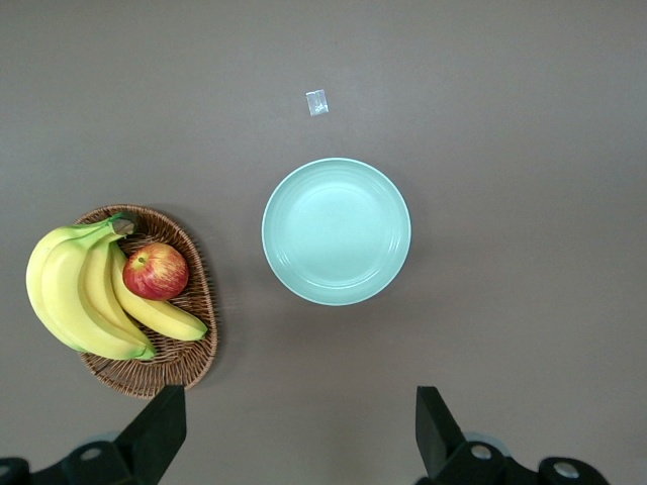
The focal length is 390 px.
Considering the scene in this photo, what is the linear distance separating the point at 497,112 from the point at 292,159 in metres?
0.28

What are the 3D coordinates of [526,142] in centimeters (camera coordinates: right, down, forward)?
(26.4, -13.8, 51.6)

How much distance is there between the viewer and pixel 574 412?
0.59 meters

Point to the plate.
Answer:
(338,229)

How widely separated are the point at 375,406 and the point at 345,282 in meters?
0.20

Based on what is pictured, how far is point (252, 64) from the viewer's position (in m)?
0.50

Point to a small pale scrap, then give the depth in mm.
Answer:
[316,102], 508 mm

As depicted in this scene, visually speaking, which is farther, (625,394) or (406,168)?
(625,394)

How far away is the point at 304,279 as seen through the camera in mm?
541

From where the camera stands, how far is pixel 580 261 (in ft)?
1.79

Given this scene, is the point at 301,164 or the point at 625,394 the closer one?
the point at 301,164

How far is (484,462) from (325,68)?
0.49 metres

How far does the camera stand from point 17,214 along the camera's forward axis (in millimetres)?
539

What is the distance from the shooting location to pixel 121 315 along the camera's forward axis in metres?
0.50

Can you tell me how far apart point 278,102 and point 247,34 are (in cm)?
9.1

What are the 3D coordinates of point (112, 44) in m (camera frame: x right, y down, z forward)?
(-0.274, -0.259, 0.497)

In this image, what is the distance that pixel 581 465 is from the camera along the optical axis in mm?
96

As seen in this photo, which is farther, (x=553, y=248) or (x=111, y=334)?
(x=553, y=248)

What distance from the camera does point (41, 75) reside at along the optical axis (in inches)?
19.87
